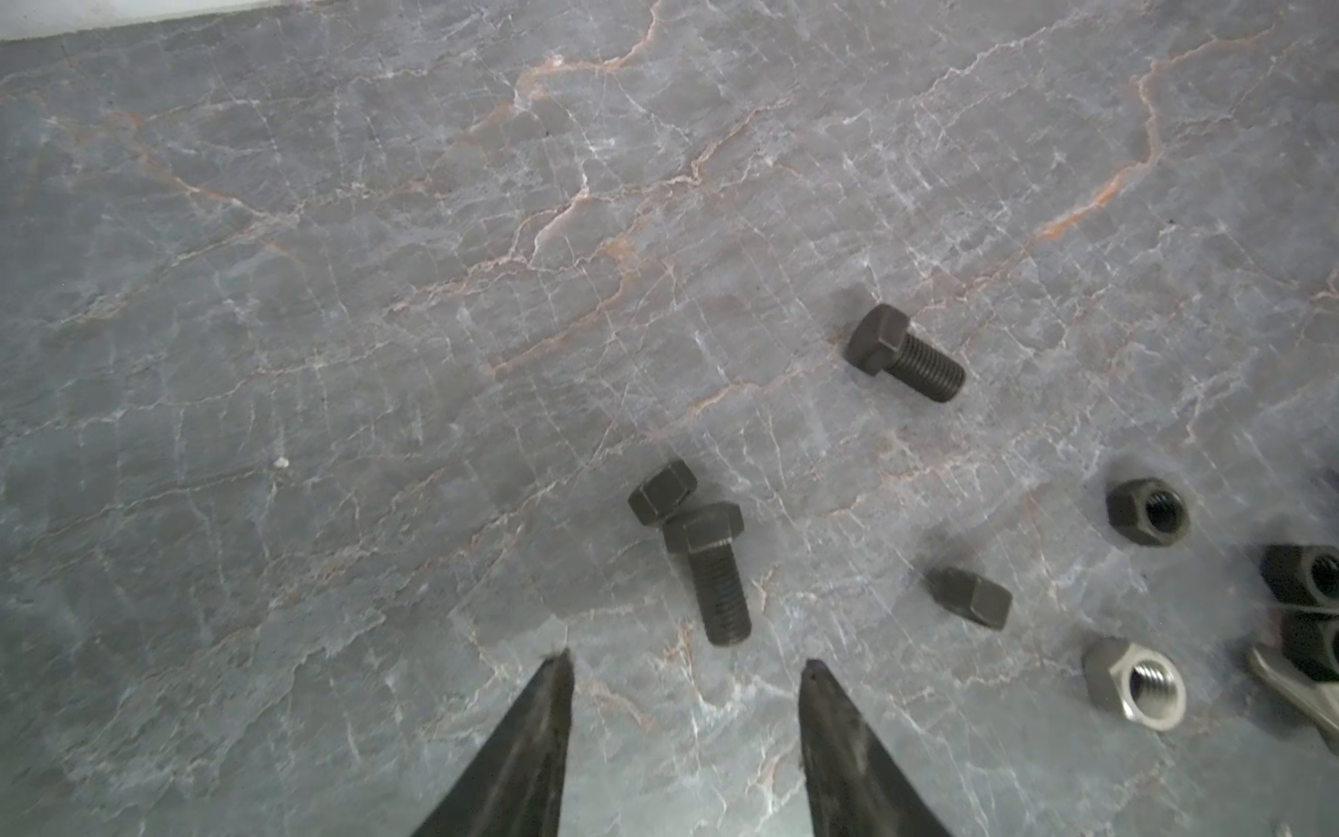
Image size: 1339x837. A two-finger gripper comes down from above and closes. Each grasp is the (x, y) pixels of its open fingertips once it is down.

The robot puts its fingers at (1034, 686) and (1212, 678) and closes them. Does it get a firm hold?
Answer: Yes

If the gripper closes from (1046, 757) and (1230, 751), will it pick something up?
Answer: No

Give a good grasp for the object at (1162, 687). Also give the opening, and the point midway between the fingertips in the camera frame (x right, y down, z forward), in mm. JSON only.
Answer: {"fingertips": [[1121, 753], [1125, 605]], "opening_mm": 46, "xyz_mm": [154, 87, 164]}

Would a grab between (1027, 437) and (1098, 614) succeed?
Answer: No

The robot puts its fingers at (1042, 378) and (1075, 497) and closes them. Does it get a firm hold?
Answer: No

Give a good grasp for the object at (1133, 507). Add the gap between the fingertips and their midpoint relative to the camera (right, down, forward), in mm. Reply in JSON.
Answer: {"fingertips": [[1123, 451], [1155, 578]], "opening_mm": 45, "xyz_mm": [173, 36, 178]}

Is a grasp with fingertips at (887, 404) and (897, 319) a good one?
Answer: Yes

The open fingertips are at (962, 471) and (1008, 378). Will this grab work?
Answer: No

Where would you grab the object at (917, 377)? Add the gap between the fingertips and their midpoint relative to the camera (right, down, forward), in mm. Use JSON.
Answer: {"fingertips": [[875, 440], [896, 278]], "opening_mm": 65, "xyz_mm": [79, -21, 183]}

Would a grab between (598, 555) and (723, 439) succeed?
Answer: Yes

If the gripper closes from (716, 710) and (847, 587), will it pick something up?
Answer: No

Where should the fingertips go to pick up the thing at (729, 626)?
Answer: [[650, 589], [767, 500]]

